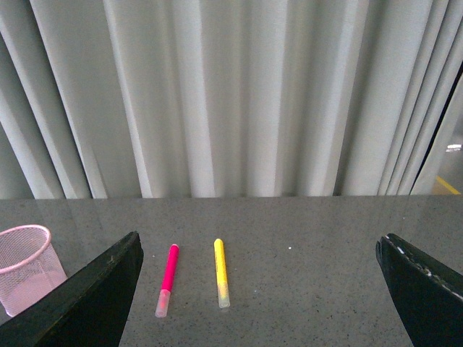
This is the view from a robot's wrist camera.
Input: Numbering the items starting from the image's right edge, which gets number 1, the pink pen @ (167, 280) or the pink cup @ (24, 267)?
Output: the pink pen
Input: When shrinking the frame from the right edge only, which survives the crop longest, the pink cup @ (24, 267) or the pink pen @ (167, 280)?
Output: the pink cup
